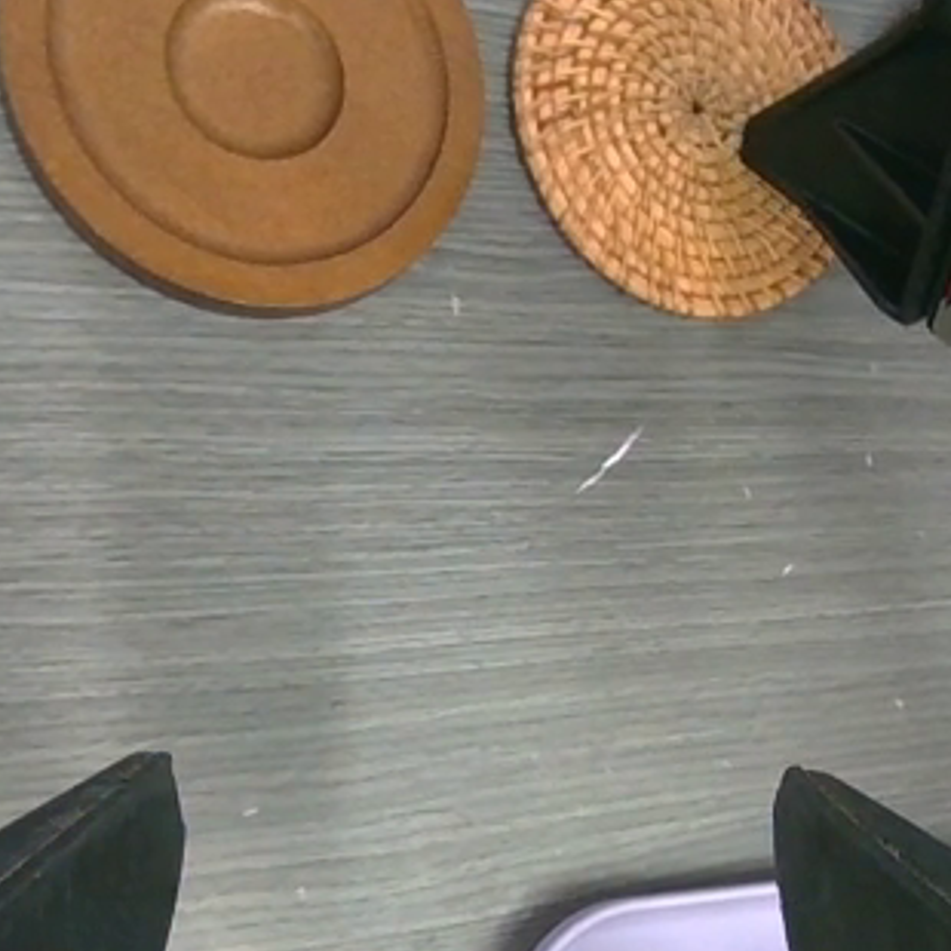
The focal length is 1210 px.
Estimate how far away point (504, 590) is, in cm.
30.1
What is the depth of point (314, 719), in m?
0.28
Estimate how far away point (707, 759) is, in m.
0.32
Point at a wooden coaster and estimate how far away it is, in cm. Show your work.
Position in the image: (240, 87)
Edges: (10, 110), (480, 110)
Span in the image = 480 − 10 = 470 px
Actual span ≈ 10.6 cm
Depth = focal length × actual span ÷ span in the image = 1210 × 10.6 ÷ 470 = 27.3 cm
